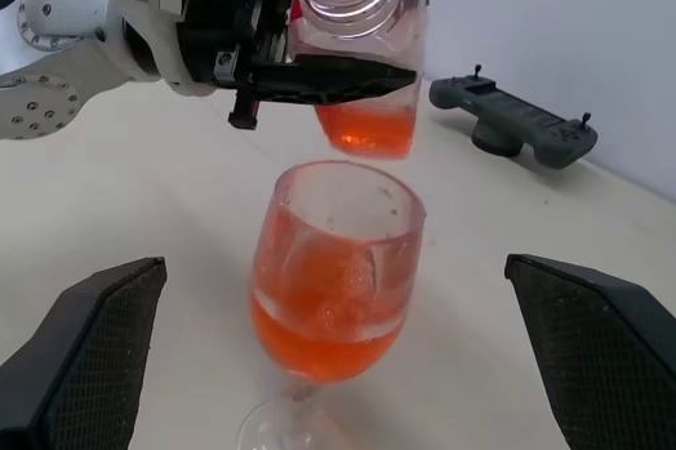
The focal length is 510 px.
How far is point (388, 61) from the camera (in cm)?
22.3
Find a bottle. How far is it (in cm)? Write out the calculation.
Pixel: (360, 7)
Opposite edges: (288, 35), (423, 47)
Apparent span = √((423 − 288)² + (47 − 35)²) = 136 px
Actual span ≈ 6.1 cm
Distance from the camera = focal length × actual span / apparent span = 510 × 6.1 / 136 = 22.9 cm
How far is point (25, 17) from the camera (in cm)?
27.1
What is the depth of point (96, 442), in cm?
6.8
